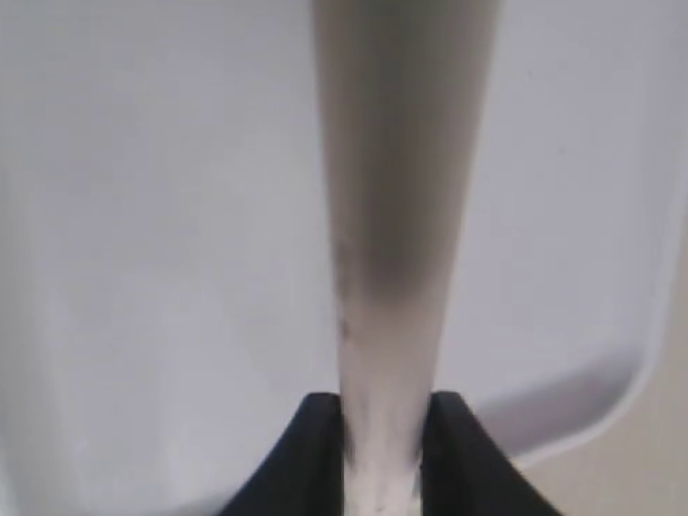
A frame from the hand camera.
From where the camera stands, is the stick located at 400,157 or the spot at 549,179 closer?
stick located at 400,157
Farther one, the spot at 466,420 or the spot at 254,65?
spot at 254,65
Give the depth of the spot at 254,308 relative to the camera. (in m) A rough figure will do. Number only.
0.17
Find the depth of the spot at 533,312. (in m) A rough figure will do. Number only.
0.20
